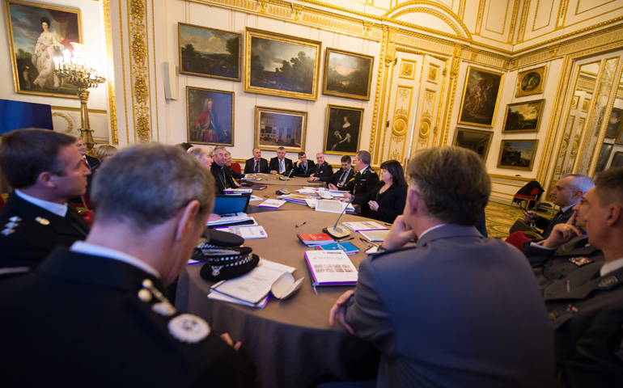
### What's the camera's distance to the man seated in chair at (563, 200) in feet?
about 8.5 ft

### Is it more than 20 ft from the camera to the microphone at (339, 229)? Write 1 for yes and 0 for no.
0

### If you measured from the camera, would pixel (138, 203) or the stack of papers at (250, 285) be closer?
pixel (138, 203)

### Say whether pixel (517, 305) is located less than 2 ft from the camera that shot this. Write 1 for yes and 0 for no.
0

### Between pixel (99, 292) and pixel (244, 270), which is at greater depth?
pixel (244, 270)

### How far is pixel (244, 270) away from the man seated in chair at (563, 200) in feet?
about 9.2 ft

